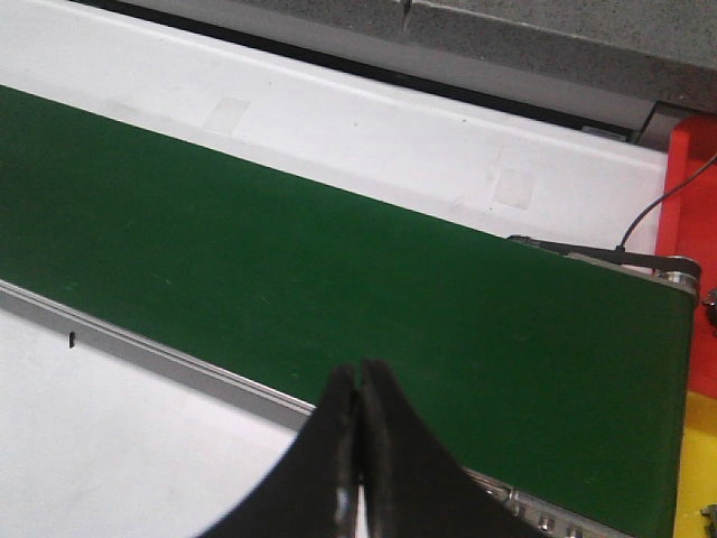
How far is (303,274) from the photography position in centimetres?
34.9

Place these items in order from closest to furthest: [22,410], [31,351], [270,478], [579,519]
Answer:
1. [270,478]
2. [579,519]
3. [22,410]
4. [31,351]

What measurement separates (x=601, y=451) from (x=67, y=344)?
360 mm

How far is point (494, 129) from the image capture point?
0.51 m

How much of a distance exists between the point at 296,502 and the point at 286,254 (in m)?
0.29

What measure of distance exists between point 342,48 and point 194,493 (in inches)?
16.48

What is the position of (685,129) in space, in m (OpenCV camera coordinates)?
(0.273, -0.105, 0.460)

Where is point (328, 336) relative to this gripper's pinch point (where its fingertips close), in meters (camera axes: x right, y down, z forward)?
(-0.018, 0.016, 0.209)

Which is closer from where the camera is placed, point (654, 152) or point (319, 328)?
point (319, 328)

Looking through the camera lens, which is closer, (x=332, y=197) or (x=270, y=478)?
(x=270, y=478)

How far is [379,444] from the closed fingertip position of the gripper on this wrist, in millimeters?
35

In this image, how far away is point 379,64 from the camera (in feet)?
1.80

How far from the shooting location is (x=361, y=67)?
1.844 ft

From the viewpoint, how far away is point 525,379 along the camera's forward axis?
12.13 inches

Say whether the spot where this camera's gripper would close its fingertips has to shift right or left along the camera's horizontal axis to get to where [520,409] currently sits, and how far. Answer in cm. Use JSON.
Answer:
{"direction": "right", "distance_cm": 8.6}

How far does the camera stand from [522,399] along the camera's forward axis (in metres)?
0.30

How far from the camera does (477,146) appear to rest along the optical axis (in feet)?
1.65

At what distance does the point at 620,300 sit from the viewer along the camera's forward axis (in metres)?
0.33

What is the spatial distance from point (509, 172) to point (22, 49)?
53.0 cm

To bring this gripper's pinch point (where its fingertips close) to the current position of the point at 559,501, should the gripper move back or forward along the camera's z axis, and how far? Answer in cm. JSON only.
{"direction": "forward", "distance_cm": 15.6}

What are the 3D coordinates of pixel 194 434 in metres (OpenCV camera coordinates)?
(-0.106, 0.118, 0.367)

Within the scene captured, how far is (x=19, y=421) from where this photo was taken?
0.38m

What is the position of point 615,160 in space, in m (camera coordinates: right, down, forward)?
(0.228, -0.083, 0.487)

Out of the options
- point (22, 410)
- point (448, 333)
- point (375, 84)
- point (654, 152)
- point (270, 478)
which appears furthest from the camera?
point (375, 84)

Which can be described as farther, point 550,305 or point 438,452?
point 550,305

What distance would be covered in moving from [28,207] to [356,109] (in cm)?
29.4

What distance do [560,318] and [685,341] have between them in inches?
2.71
